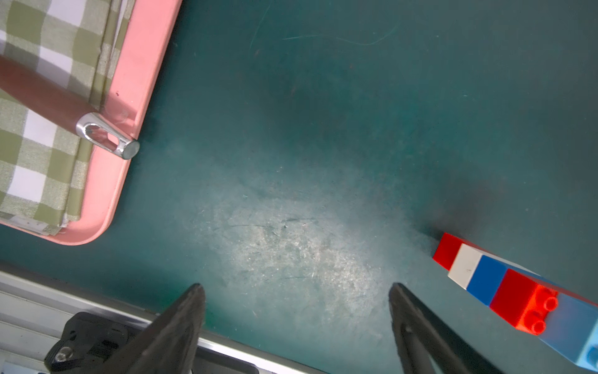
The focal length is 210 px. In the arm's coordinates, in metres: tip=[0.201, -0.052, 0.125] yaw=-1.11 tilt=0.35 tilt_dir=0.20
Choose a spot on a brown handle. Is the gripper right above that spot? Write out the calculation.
Brown handle: pixel (48, 96)
Spot straight below the gripper: (286, 220)
Error right in the image ≈ -0.174 m
Error up in the image ≈ 0.101 m
Image right, in the arm's axes = (cos(yaw), sin(yaw)) = (cos(-1.11), sin(-1.11)) = (0.445, -0.896)
Image up, in the arm's axes = (-sin(yaw), cos(yaw)) = (0.896, 0.445)
Move = error right × image right + error up × image up = -0.174 × (0.445, -0.896) + 0.101 × (0.896, 0.445) = (0.013, 0.201) m
Target = tip + move = (0.201, -0.052) + (0.013, 0.201) = (0.214, 0.149) m
Distance to move = √(0.013² + 0.201²) = 0.201 m
Lined up (within 0.02 m)? 0.201 ≥ 0.02, so no
